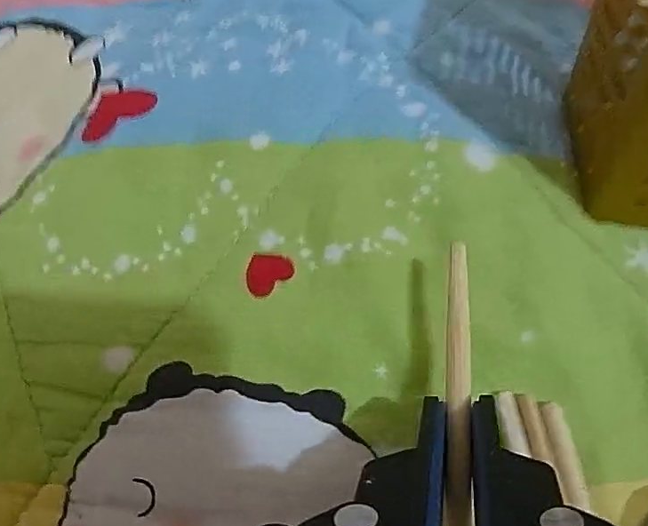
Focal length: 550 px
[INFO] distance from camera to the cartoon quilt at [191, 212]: 0.173 m
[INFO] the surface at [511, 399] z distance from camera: 0.134 m
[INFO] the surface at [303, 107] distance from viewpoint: 0.197 m
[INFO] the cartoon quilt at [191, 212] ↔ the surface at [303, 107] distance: 0.058 m
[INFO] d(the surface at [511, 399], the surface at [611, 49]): 0.122 m
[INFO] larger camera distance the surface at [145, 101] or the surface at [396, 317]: the surface at [145, 101]
